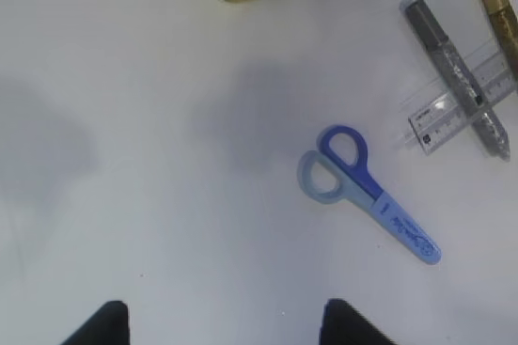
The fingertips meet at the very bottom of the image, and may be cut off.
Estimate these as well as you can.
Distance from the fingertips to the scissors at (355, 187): 20.4 centimetres.
